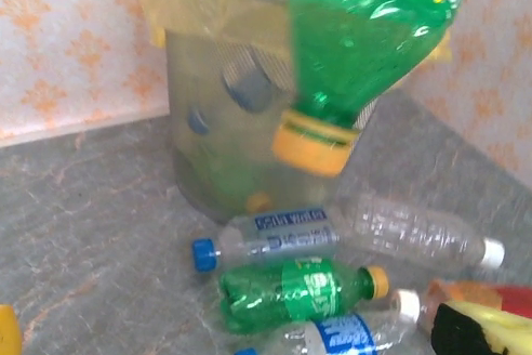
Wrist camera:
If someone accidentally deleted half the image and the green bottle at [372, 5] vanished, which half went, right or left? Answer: Right
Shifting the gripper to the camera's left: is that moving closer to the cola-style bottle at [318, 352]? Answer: No
